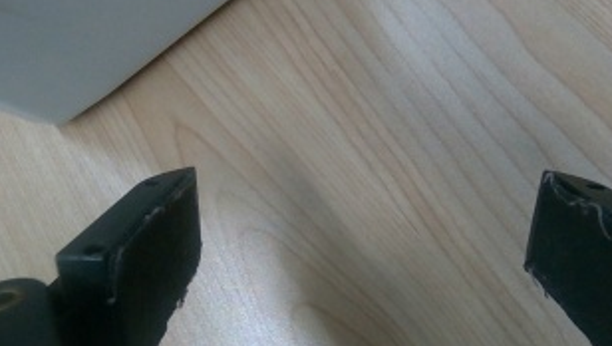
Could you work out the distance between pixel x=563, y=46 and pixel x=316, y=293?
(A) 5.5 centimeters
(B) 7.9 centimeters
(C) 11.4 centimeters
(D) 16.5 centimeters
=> C
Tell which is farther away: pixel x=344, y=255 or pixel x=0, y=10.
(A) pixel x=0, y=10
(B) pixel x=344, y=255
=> B
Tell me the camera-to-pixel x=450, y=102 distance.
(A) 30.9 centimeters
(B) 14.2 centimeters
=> B
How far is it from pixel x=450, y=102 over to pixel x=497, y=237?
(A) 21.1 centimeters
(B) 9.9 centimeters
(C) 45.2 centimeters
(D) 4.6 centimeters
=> D
